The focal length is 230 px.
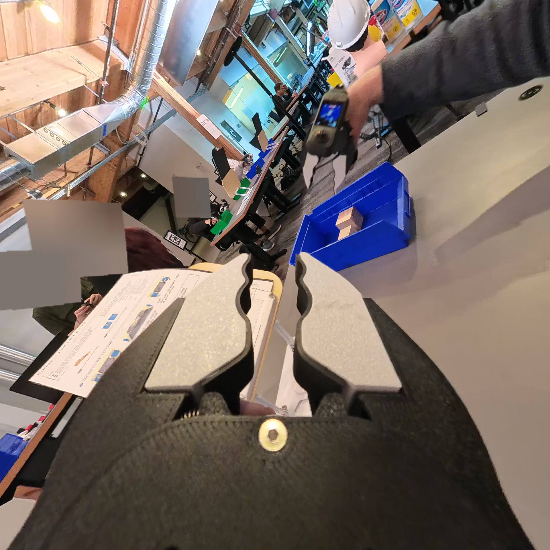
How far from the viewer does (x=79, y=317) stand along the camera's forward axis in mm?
1764

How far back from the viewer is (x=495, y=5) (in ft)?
0.981

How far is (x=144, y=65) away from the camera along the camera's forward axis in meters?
3.302

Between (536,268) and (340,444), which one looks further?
(536,268)

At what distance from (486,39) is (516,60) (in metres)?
0.049

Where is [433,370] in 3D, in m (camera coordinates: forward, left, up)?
(0.066, -0.045, -0.027)

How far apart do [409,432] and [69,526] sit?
0.066 meters

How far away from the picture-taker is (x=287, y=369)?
558 mm

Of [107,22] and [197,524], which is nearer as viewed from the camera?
[197,524]

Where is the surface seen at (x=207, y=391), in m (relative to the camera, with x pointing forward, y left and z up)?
(0.063, 0.019, -0.032)

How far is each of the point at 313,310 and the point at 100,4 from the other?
5.152m

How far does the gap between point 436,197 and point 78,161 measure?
19.708ft

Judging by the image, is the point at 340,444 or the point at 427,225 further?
the point at 427,225

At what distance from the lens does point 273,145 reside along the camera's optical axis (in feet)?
11.803

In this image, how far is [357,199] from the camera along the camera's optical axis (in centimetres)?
65.3

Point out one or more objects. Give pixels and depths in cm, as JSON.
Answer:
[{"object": "smooth pale worktop", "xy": [446, 312], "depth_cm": 36.5}, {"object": "white hard hat", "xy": [348, 22], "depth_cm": 119.3}, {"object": "printed sheet", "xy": [113, 321], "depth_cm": 48.7}]

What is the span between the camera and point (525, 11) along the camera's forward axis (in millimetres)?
282

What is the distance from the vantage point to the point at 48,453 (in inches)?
41.32
